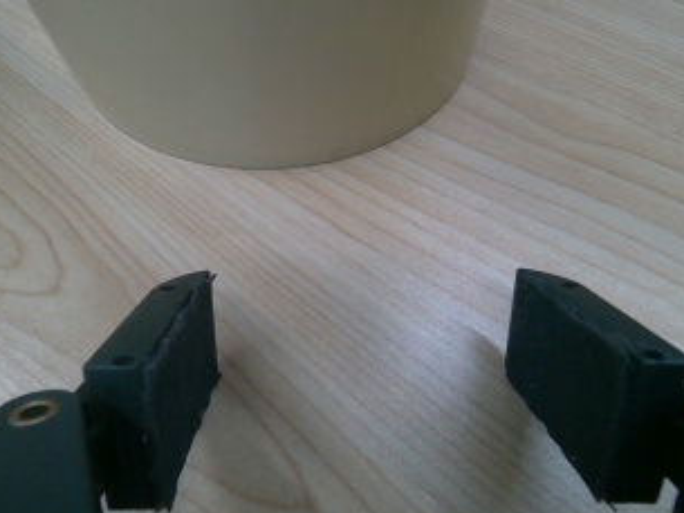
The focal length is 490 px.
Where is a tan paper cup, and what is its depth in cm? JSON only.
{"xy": [241, 84], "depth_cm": 11.0}
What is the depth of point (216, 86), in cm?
11.1
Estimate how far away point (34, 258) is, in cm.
12.0
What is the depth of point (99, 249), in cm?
12.1
